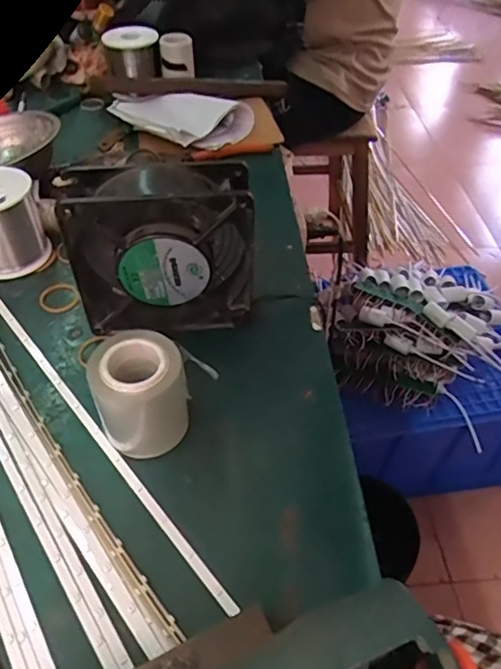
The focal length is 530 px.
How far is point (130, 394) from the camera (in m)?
0.301
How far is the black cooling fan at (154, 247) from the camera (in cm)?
37.3
